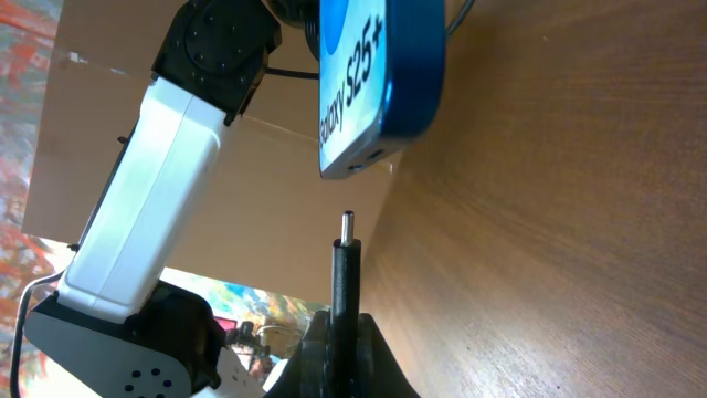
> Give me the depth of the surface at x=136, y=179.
Maybe 24.5 centimetres.
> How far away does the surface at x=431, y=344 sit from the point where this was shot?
Looks like 53.0 centimetres.
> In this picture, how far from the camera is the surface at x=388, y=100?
Maybe 4.5 centimetres.
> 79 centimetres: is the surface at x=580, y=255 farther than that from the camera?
No
